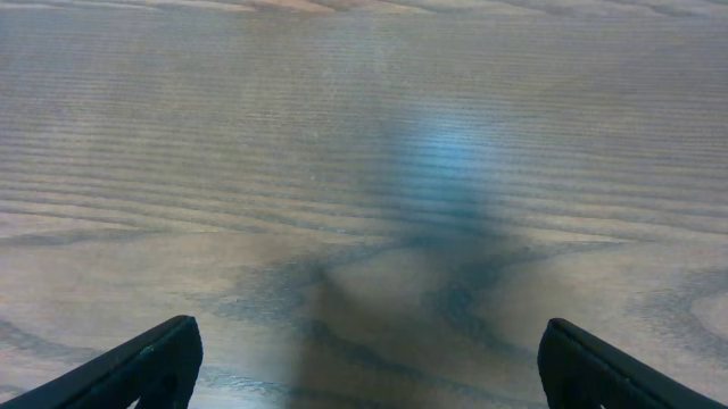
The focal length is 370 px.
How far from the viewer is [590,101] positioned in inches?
9.44

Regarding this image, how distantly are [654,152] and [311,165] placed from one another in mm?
209

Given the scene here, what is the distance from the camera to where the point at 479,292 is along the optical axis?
0.622ft

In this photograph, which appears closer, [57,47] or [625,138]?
[625,138]

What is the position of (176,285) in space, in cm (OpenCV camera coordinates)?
(-10.1, 4.3, 19.5)

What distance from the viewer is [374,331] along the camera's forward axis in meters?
0.183

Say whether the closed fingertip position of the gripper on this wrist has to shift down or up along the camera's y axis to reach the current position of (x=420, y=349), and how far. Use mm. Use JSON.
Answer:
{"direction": "down", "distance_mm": 36}

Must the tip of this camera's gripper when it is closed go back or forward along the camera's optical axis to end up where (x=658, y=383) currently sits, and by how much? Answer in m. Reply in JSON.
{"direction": "back", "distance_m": 0.034}

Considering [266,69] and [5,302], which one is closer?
[5,302]

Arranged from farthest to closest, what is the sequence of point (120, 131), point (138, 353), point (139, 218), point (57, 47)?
point (57, 47)
point (120, 131)
point (139, 218)
point (138, 353)

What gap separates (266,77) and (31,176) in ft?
0.515

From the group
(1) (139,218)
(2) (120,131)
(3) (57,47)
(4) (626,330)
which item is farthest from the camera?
(3) (57,47)

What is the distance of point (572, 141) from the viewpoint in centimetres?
22.7

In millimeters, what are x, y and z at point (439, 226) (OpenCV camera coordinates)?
(40, 12, 205)

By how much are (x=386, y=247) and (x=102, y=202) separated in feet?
0.552

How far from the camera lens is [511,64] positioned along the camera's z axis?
0.254 m

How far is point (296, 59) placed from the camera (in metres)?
0.259

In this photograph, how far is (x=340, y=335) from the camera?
18.2cm

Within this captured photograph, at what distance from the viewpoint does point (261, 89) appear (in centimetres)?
24.9

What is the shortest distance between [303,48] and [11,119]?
7.82 inches

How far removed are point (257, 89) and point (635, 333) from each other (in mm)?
259

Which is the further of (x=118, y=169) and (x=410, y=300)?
(x=118, y=169)

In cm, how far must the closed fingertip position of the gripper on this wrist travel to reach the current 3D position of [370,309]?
9.4

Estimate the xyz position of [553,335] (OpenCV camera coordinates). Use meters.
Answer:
(0.045, 0.031, 0.088)

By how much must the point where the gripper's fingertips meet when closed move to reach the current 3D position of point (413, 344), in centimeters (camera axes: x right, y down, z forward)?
(2.4, 3.4, 8.5)

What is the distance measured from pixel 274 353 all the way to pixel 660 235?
214mm

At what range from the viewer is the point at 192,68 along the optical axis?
0.847 feet
